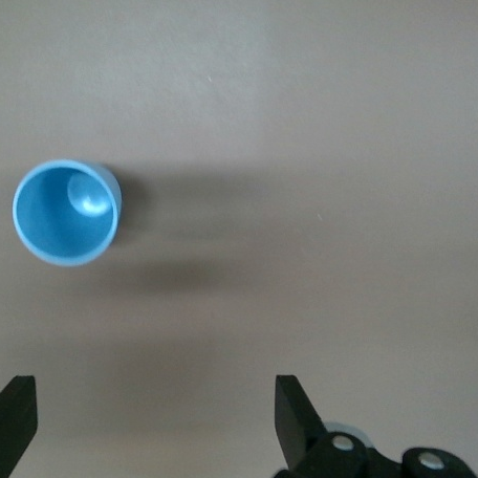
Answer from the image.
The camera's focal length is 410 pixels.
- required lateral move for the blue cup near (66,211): Left.
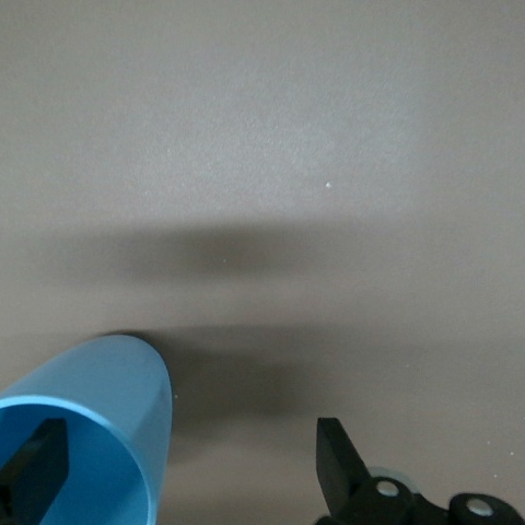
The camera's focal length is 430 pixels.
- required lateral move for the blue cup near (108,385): Left.
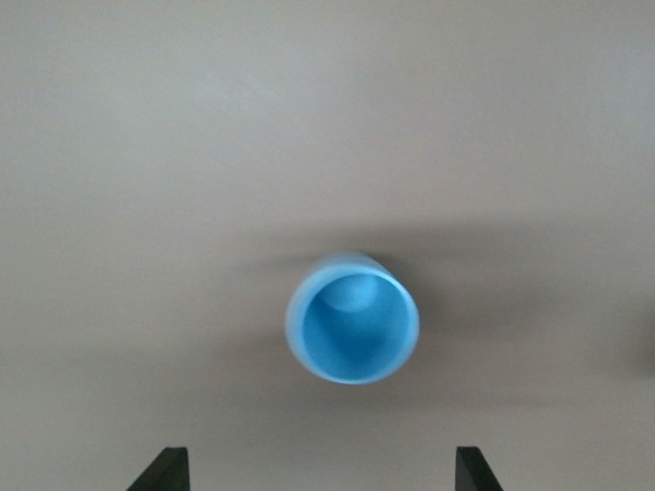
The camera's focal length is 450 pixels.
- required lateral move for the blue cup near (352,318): Right.
